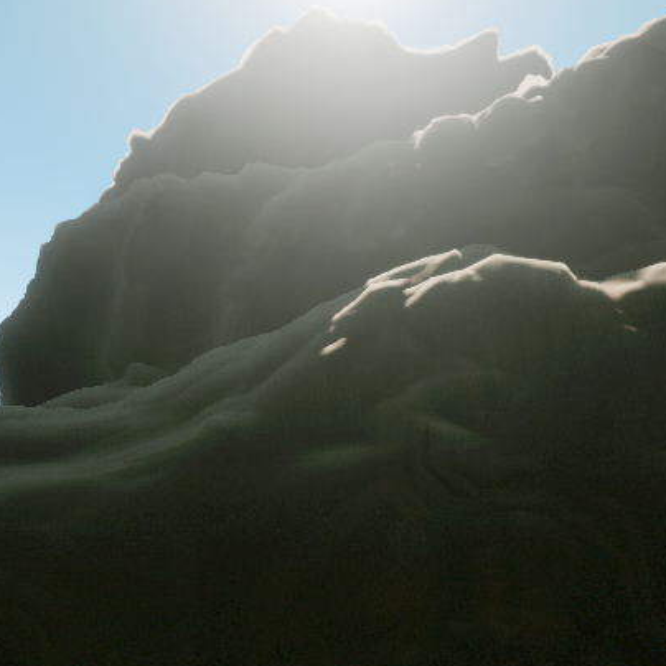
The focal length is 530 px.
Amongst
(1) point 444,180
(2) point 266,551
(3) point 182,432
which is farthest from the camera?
(1) point 444,180

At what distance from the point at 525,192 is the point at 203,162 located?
3542 centimetres

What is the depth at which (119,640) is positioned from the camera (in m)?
8.11

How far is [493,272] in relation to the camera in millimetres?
10951

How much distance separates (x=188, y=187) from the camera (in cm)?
2988

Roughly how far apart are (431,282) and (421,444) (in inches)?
151

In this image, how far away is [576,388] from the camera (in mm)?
9248

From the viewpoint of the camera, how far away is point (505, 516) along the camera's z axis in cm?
916

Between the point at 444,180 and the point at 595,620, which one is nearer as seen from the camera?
the point at 595,620

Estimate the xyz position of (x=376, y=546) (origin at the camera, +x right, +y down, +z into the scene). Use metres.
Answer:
(0.81, 4.02, 9.49)

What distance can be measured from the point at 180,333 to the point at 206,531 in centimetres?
2092

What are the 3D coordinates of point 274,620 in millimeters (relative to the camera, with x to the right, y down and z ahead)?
(-1031, 5052, 8635)

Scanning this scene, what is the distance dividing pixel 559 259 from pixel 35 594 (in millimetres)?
15896

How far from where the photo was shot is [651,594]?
28.6 feet

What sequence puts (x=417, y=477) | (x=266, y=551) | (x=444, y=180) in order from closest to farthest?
(x=266, y=551) → (x=417, y=477) → (x=444, y=180)

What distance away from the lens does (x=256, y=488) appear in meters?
8.89

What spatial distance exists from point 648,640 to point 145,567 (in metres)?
8.76

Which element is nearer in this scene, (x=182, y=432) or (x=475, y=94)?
(x=182, y=432)

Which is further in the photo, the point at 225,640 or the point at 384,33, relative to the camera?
the point at 384,33

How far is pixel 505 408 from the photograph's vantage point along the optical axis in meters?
9.45

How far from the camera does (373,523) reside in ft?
31.6

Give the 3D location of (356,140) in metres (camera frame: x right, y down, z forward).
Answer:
(1.93, -16.39, 48.84)

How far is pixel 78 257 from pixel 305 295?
14.7 meters
